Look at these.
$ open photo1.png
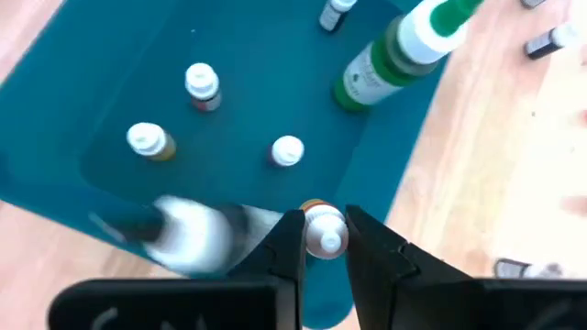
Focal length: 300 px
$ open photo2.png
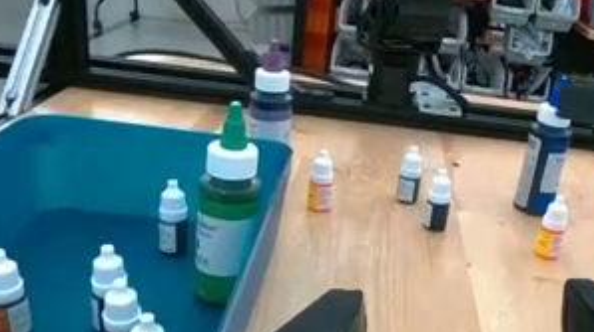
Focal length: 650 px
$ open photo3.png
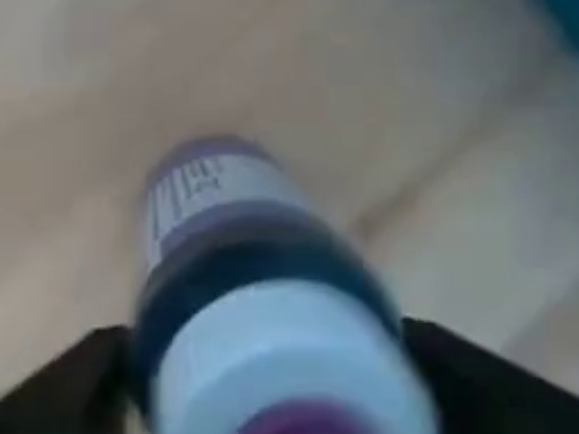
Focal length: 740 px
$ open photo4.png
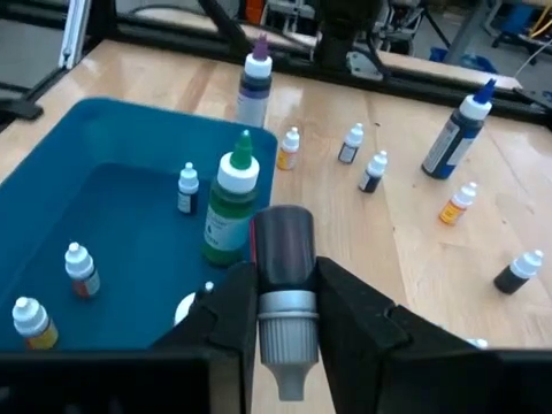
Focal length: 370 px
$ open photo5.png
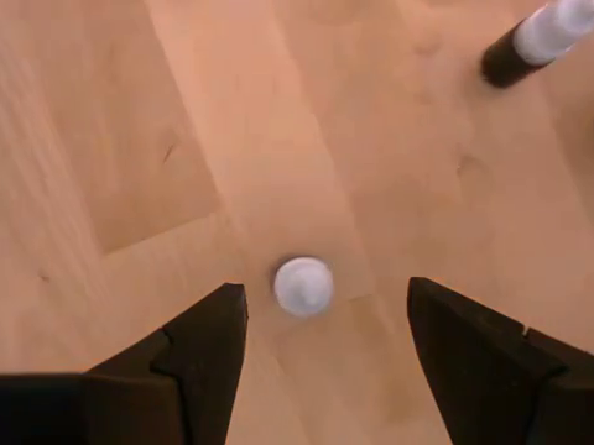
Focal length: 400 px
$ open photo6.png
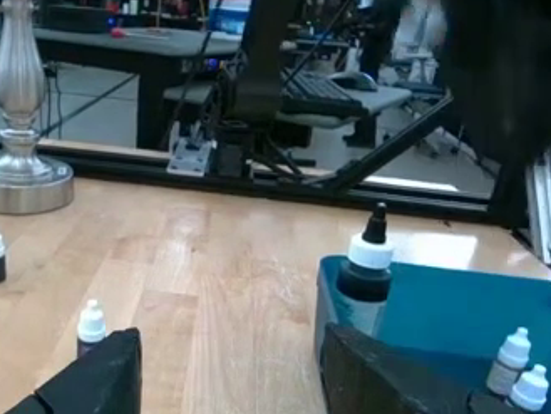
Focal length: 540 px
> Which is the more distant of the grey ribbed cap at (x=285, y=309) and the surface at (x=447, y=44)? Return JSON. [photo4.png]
{"estimate": "surface at (x=447, y=44)"}
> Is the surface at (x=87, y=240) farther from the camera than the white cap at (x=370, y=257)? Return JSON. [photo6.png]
{"estimate": true}
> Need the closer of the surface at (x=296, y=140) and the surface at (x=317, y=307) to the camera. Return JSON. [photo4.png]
{"estimate": "surface at (x=317, y=307)"}
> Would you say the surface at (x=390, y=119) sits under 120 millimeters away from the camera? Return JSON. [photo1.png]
{"estimate": false}
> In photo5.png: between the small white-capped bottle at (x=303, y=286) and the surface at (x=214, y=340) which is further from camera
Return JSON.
{"estimate": "small white-capped bottle at (x=303, y=286)"}
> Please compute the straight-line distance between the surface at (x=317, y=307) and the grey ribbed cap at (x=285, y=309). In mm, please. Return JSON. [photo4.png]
{"estimate_mm": 10}
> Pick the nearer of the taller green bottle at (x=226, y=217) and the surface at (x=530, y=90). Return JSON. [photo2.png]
{"estimate": "taller green bottle at (x=226, y=217)"}
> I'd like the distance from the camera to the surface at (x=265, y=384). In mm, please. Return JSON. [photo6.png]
{"estimate_mm": 364}
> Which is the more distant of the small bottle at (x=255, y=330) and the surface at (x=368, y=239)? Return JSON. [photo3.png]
{"estimate": "surface at (x=368, y=239)"}
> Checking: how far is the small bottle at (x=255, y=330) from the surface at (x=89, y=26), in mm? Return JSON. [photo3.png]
{"estimate_mm": 105}
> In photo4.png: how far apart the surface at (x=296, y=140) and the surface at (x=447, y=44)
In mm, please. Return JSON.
{"estimate_mm": 3400}
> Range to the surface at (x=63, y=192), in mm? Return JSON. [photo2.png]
{"estimate_mm": 486}
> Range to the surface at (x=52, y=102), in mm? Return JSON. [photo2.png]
{"estimate_mm": 711}
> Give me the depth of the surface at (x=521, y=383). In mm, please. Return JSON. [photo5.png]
{"estimate_mm": 64}
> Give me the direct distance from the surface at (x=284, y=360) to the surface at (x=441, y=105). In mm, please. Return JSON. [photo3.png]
{"estimate_mm": 116}
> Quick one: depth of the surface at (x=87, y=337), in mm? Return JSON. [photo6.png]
{"estimate_mm": 332}
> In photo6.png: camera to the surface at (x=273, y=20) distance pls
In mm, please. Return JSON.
{"estimate_mm": 642}
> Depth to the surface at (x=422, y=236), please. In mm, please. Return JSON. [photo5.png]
{"estimate_mm": 158}
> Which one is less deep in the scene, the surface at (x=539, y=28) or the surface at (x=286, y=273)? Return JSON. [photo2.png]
{"estimate": "surface at (x=286, y=273)"}
